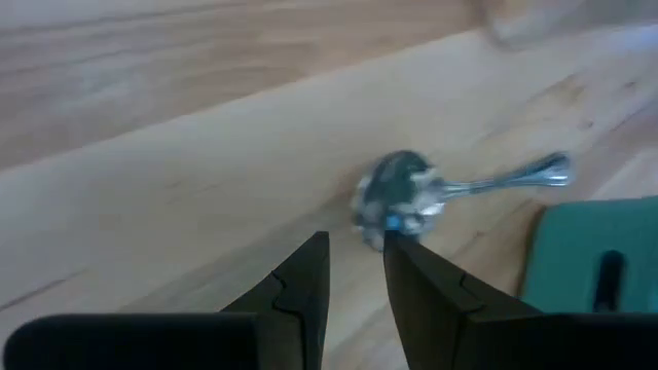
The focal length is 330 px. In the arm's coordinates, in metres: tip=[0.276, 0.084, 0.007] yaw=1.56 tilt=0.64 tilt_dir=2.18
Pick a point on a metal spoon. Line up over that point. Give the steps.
Metal spoon: at (400, 195)
Where the gripper would land: (361, 246)
Error right in the image ≈ 0.016 m
Error up in the image ≈ 0.016 m
Image right, in the arm's axes = (cos(yaw), sin(yaw)) = (cos(1.56), sin(1.56)) = (0.011, 1.000)
Image up, in the arm's axes = (-sin(yaw), cos(yaw)) = (-1.000, 0.011)
Move = error right · image right + error up · image up = 0.016 · (0.011, 1.000) + 0.016 · (-1.000, 0.011) = (-0.016, 0.016) m
New position = tip + move = (0.276, 0.084) + (-0.016, 0.016) = (0.260, 0.100) m
Distance to move = √((-0.016)² + 0.016²) = 0.023 m
Already lined up (within 0.02 m)? 0.023 ≥ 0.02, so no
